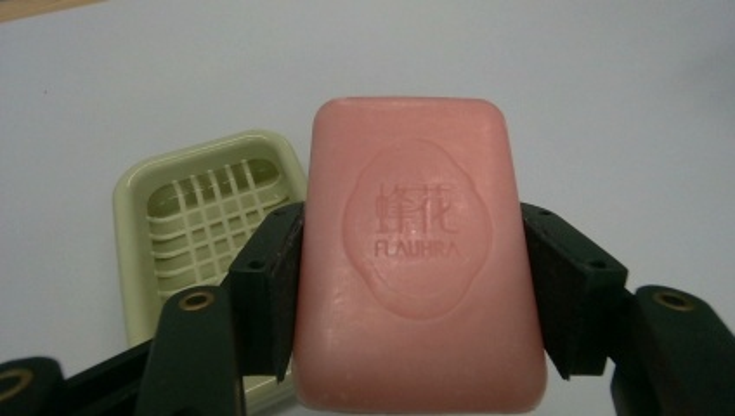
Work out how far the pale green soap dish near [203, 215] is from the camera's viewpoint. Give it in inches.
7.2 in
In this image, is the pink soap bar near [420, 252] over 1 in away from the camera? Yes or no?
yes
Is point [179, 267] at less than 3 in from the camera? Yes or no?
no
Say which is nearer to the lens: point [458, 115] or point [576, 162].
point [458, 115]
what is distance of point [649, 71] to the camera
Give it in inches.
11.1 in
